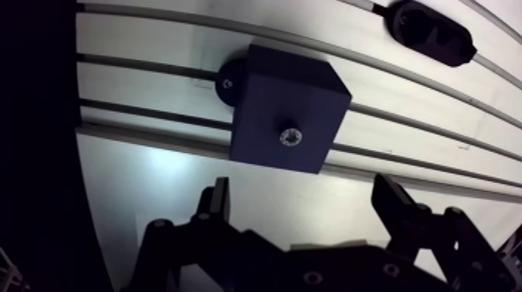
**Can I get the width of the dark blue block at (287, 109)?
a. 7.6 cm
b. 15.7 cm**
a

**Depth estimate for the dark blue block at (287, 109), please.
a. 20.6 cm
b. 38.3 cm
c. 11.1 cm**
a

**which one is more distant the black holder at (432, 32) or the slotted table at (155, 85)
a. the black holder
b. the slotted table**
b

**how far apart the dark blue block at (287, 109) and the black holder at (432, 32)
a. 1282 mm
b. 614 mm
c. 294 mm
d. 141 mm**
d

